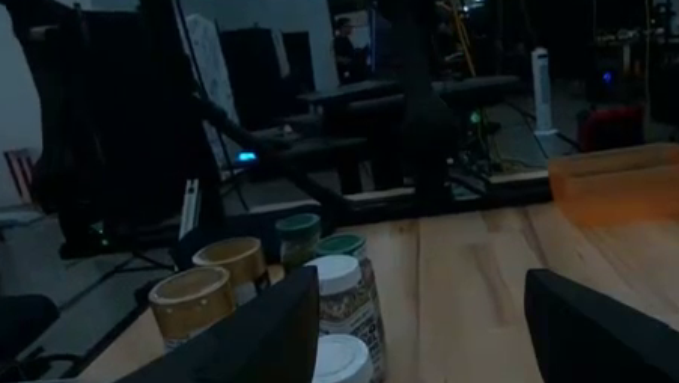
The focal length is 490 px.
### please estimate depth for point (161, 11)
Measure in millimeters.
744mm or so.

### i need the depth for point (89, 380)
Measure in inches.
Close to 19.0in.

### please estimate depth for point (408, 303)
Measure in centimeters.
Roughly 50.7cm from the viewpoint.

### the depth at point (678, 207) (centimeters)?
Depth: 57.5cm.

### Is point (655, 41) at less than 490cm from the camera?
yes

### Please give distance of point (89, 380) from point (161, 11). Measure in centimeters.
Straight line: 51.5cm.

